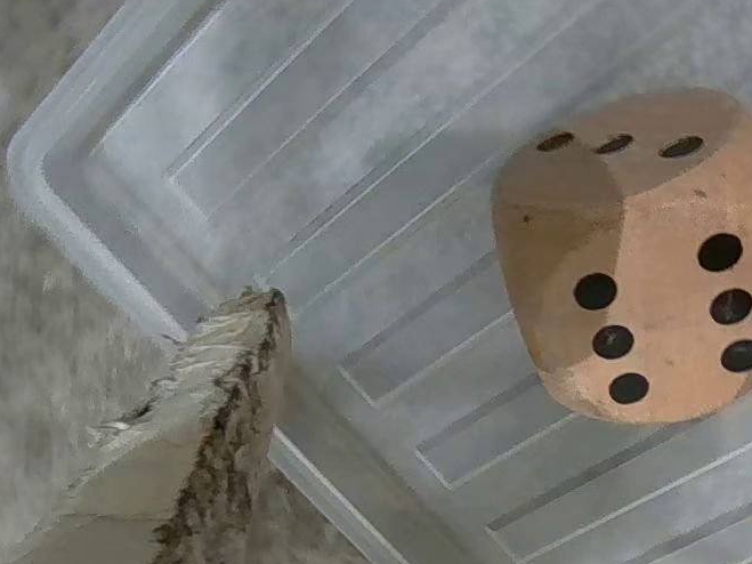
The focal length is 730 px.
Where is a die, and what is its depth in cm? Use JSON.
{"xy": [640, 208], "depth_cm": 10.8}
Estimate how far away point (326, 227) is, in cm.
18.3
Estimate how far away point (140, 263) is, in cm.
19.5
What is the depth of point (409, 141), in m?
0.169
